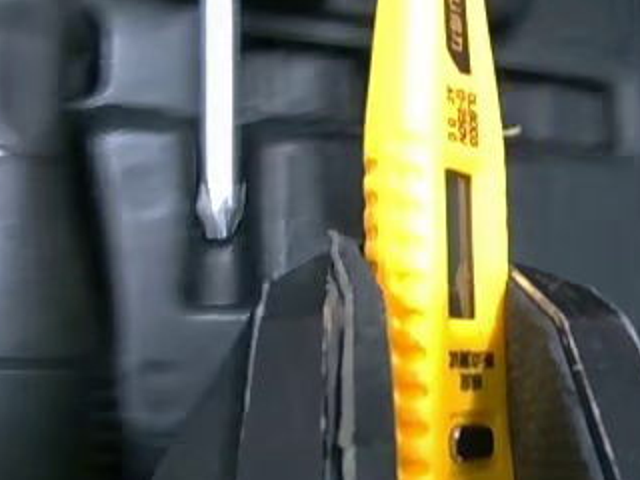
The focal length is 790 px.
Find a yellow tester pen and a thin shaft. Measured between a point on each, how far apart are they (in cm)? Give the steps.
Yellow tester pen: at (433, 127), depth ≈ 9.4 cm
Thin shaft: at (221, 203), depth ≈ 9.3 cm
Offset in the image plane ≈ 2.7 cm
Depth offset = 9.4 - 9.3 = 0.1 cm
Total distance = sqrt(offset in the image plane^2 + depth offset^2) = sqrt(2.7^2 + 0.1^2) = 2.7 cm
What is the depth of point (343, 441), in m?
0.062
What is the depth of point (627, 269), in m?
0.130
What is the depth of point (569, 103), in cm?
13.0
